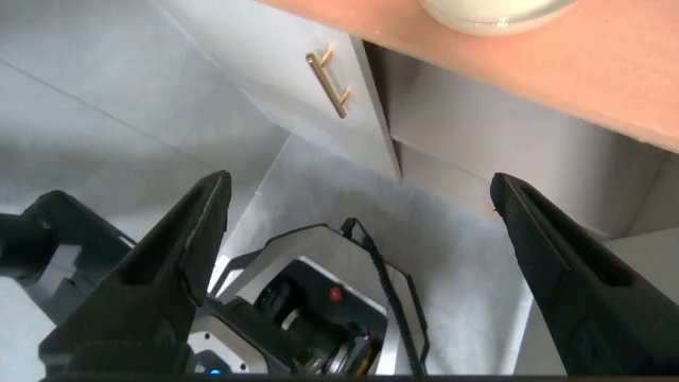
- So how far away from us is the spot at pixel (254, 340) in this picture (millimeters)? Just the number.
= 432
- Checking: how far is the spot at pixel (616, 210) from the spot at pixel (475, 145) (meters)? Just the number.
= 0.229
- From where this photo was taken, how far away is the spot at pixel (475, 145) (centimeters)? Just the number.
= 61.2
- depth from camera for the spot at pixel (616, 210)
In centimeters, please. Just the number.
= 52.7
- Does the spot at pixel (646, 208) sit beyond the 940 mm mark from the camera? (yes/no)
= No.
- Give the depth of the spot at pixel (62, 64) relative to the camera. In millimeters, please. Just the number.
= 524
